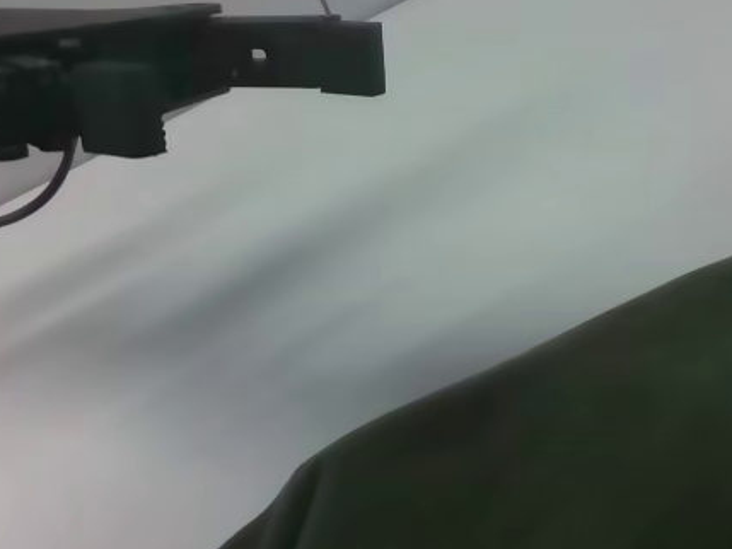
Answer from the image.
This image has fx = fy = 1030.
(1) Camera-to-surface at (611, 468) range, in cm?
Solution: approx. 30.7 centimeters
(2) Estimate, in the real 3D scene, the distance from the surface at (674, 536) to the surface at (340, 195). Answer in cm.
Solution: approx. 31.1 centimeters
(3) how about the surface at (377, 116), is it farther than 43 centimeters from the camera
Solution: yes
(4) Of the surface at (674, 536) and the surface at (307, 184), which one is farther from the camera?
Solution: the surface at (307, 184)
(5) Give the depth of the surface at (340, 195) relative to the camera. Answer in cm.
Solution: approx. 55.3 centimeters
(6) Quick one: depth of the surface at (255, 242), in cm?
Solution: approx. 54.6 centimeters
